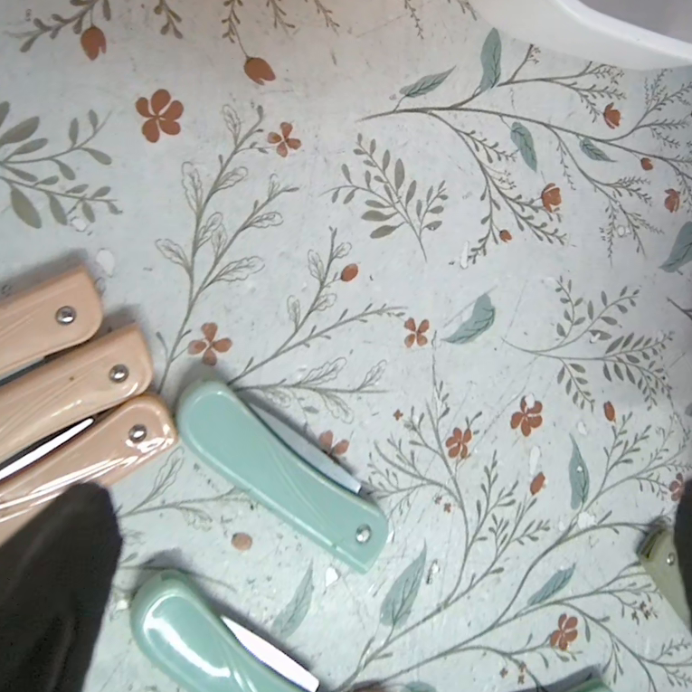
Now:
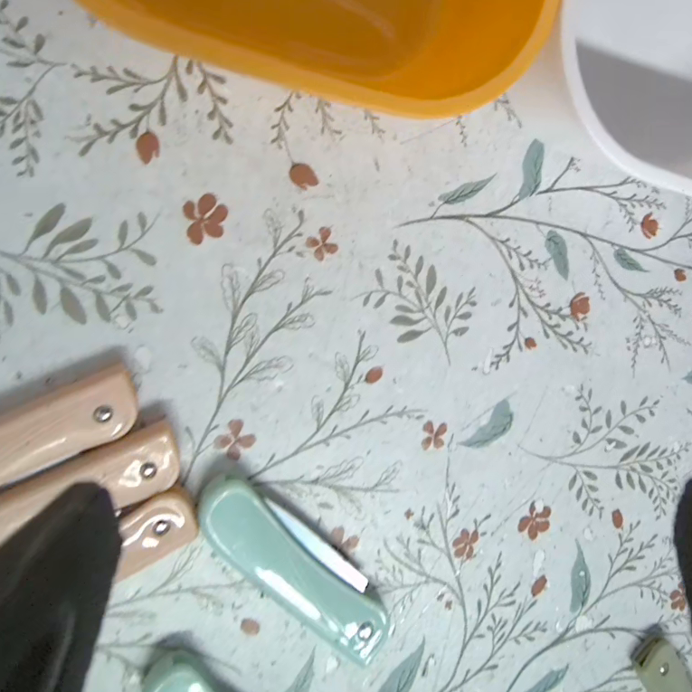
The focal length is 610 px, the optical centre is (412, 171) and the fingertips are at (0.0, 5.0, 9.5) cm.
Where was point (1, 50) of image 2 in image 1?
out of view
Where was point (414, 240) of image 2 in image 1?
[378, 133]
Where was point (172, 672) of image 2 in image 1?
[162, 593]
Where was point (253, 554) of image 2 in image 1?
[240, 462]
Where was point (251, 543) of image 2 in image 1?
[237, 450]
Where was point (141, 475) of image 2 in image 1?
[112, 379]
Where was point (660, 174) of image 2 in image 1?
[617, 23]
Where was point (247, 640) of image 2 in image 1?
[240, 556]
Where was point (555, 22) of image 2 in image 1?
out of view
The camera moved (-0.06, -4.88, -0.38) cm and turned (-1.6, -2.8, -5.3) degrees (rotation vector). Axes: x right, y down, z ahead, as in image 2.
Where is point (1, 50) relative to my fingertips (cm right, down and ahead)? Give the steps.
In image 1: out of view, so can't triangulate
Estimated depth ≈ 19.9 cm
Right of the camera ≈ -13.3 cm
Down from the camera ≈ -3.7 cm
Offset = (right, down, depth) − fingertips = (-13.3, -3.7, 19.9) − (0.0, 5.0, 9.5) = (-13.3, -8.7, 10.4) cm
If I closed now, would that point be between the fingertips? no
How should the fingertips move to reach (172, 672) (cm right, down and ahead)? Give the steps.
In image 1: (162, 593)
Lens distortion: small
Without the rotation = (162, 593) rotated by (1.6, 2.8, 5.3) degrees = (165, 538)
Shift in y = 538 − 672 = -134 px
Pixels from centre = 538 − 171 = 367 px
Depth = (focal length × move down − pixels from centre × move ahead) ÷ shift = (610 × (-4.88) − 367 × (-0.38)) ÷ (-134) = (-2976.8 − (-139.46)) ÷ (-134) = -2837.34 ÷ (-134) = 21.2 cm
Right of the camera ≈ -8.3 cm
Down from the camera ≈ 16.4 cm
Offset = (right, down, depth) − fingertips = (-8.3, 16.4, 21.2) − (0.0, 5.0, 9.5) = (-8.3, 11.4, 11.7) cm
If I closed now, would that point be between the fingertips? no
